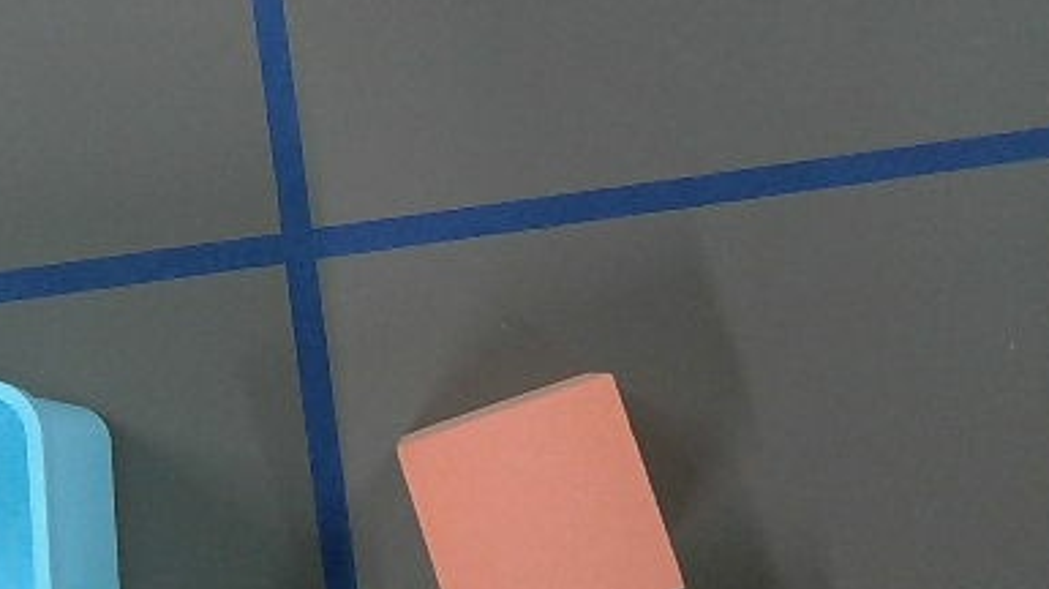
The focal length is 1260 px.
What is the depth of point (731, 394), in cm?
40.6
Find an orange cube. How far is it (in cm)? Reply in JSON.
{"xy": [535, 508], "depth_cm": 34.3}
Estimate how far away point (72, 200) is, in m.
0.413
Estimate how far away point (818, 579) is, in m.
0.399
